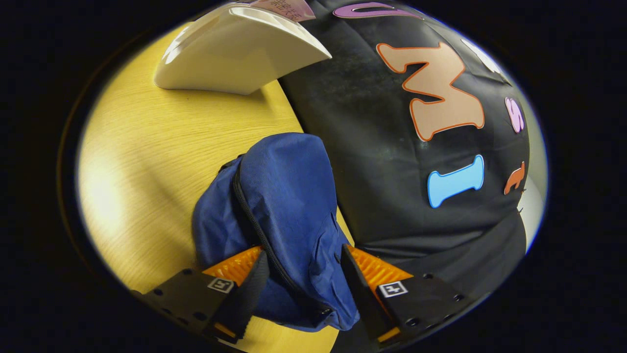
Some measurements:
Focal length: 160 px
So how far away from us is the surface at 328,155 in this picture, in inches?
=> 20.5 in.
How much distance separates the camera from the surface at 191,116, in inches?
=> 5.6 in.
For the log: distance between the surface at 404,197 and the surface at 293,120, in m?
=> 0.489 m.
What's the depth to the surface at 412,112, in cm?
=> 36.5 cm.
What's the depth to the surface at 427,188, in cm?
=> 45.6 cm.
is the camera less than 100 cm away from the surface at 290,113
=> Yes.
